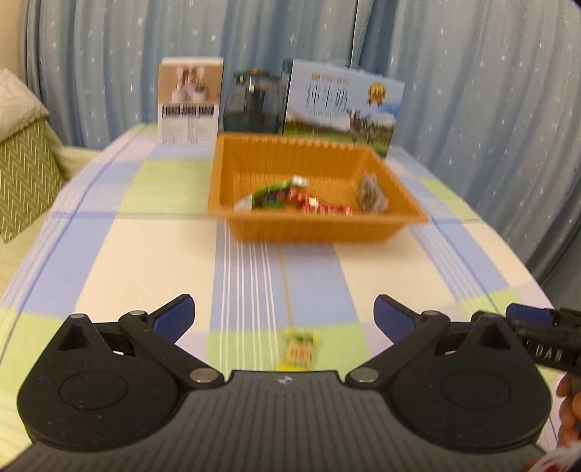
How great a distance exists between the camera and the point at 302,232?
32.2 centimetres

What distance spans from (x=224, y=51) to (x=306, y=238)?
724 mm

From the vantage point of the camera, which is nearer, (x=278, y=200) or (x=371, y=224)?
(x=371, y=224)

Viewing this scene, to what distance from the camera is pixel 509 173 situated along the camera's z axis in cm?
82.9

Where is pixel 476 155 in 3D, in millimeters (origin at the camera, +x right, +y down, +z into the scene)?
(650, -277, 766)

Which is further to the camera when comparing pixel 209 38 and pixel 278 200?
pixel 209 38

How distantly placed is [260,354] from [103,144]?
3.905 ft

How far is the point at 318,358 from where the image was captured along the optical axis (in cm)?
22.8

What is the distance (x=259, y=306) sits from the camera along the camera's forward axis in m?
0.26

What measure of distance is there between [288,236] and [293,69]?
37.7 centimetres

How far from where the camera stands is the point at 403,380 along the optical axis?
0.183 ft

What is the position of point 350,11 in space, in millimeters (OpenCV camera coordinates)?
(165, -602, 540)

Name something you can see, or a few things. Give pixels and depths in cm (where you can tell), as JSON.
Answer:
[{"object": "curtain", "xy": [475, 108], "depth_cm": 68.2}, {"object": "yellow snack", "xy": [300, 348], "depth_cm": 22.2}, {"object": "green cushion", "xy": [24, 174]}, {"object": "tray", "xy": [314, 229], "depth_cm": 32.0}, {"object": "tabletop", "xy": [127, 255], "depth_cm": 28.0}, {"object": "dark jar", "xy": [253, 104], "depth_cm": 52.8}]

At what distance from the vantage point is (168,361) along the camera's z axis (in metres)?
0.06

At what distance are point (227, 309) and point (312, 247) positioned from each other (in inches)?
5.50

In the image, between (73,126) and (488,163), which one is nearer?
(488,163)

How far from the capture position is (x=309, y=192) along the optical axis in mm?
440

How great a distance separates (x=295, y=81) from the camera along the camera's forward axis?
505mm
